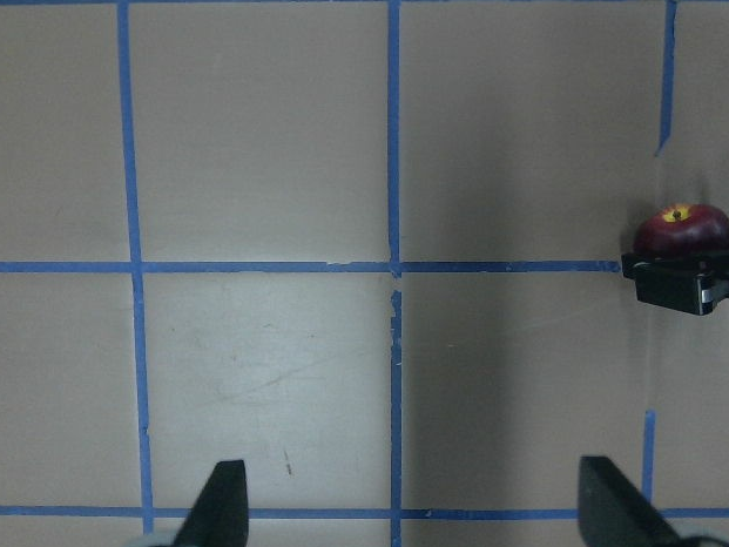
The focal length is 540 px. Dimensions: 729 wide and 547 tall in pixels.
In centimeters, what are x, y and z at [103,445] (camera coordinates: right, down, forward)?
(-25.2, 16.6, 52.6)

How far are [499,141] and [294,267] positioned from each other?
218mm

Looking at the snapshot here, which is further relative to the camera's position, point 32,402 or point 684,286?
point 32,402

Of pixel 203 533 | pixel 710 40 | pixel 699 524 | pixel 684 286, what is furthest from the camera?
pixel 699 524

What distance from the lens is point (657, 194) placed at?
0.491 meters

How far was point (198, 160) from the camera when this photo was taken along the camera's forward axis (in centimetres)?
49.6

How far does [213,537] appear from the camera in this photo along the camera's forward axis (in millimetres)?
116

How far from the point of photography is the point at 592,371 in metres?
0.509

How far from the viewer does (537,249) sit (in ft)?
1.634

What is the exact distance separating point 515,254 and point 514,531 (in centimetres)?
26.9

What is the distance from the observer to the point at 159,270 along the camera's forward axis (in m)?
0.508

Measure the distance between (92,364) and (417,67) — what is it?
1.341 feet

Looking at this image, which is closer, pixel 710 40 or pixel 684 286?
pixel 684 286

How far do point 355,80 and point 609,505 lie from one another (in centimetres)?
43.1

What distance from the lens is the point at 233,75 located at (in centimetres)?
48.8

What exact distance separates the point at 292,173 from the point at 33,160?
0.782ft

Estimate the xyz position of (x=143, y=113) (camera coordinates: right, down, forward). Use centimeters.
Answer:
(-19.9, -14.5, 49.3)

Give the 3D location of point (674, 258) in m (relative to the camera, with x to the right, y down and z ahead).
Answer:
(0.248, -0.012, 0.434)

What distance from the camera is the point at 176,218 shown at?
50.2 centimetres

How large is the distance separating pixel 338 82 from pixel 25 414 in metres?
0.433

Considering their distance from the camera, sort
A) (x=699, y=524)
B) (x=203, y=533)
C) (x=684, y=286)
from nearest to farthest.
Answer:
(x=203, y=533) < (x=684, y=286) < (x=699, y=524)

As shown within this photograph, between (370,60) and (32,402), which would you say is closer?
(370,60)

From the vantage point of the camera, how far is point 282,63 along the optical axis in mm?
486
